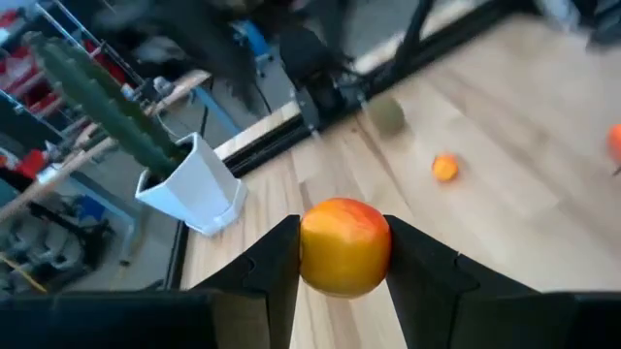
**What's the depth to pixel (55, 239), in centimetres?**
238.7 cm.

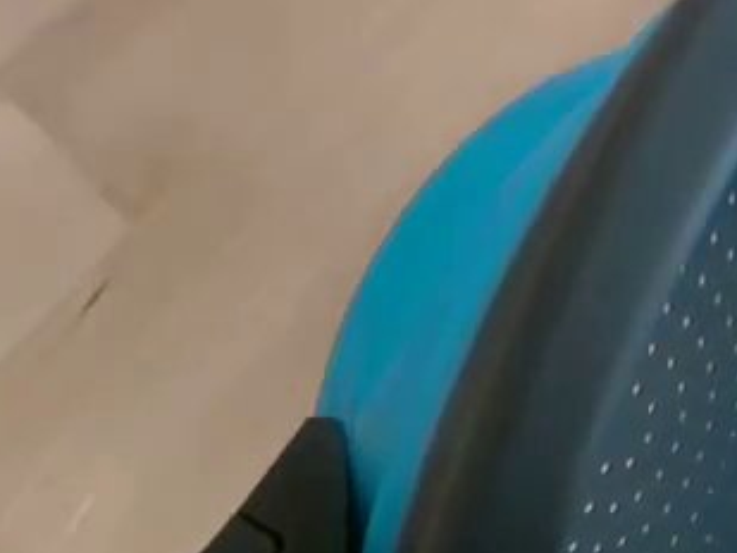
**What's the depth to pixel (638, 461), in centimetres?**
14.1 cm.

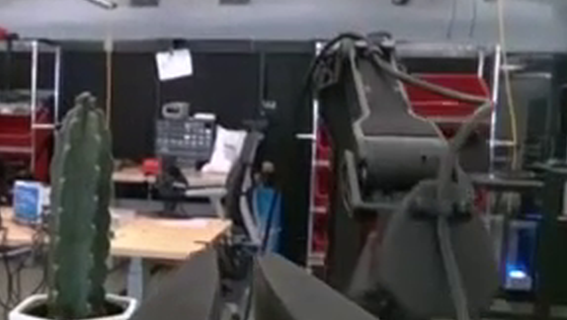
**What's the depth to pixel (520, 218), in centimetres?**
418.5 cm.

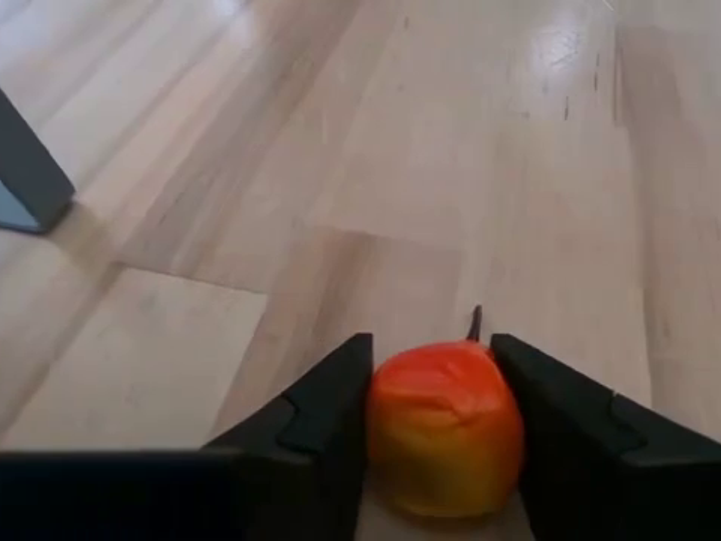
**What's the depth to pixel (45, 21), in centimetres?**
22.0 cm.

